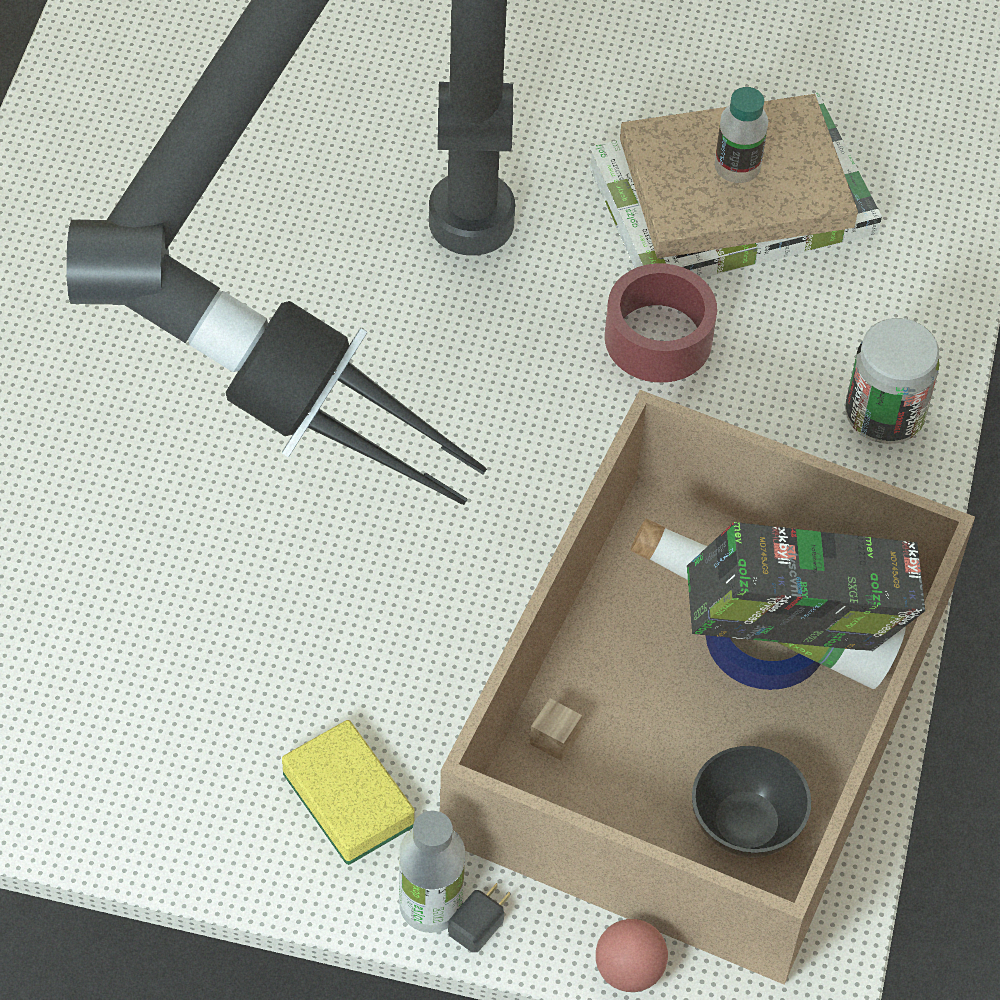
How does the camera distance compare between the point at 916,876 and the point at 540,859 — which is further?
the point at 916,876

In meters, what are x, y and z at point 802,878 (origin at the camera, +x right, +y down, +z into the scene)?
(0.243, 0.304, 2.319)

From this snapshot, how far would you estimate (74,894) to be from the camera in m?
2.303

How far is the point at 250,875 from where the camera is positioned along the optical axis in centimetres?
230.9

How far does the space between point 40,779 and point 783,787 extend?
0.605 metres

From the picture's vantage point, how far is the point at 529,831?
88.59 inches

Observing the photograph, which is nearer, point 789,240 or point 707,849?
point 707,849

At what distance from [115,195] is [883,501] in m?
0.791

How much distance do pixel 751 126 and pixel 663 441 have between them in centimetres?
32.6

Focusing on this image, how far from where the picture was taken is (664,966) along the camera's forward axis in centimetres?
223.9

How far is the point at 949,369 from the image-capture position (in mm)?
2606

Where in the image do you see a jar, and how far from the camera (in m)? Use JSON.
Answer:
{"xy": [892, 381], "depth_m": 2.480}

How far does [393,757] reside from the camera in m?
2.372

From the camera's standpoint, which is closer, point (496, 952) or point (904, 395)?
point (496, 952)

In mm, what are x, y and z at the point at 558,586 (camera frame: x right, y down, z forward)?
(48, 71, 2359)

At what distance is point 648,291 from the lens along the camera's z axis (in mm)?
2617

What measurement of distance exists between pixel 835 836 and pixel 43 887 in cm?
63.2

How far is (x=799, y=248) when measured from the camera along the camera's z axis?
2667 mm
